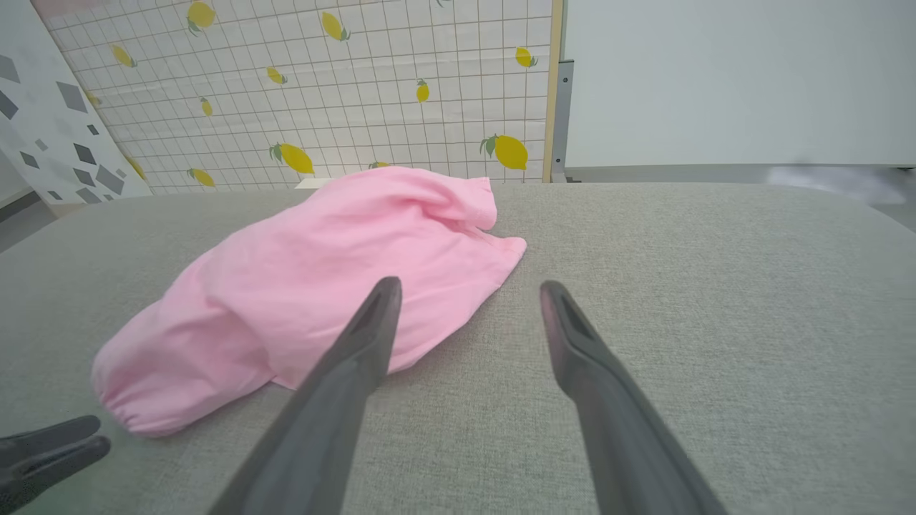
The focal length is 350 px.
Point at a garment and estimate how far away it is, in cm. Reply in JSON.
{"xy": [246, 320], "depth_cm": 18.5}
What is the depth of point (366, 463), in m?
0.176
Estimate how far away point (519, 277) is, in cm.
27.0
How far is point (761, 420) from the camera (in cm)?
17.3
